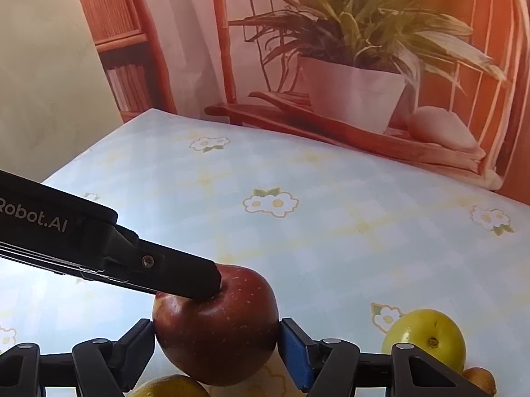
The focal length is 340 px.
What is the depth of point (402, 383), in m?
0.065
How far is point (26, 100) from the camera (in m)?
0.753
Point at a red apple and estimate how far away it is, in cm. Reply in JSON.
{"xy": [222, 338], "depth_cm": 12.5}
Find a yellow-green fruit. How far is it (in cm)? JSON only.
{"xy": [177, 395], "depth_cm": 13.5}
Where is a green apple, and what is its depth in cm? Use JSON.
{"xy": [429, 330], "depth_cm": 13.1}
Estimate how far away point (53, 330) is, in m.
0.227
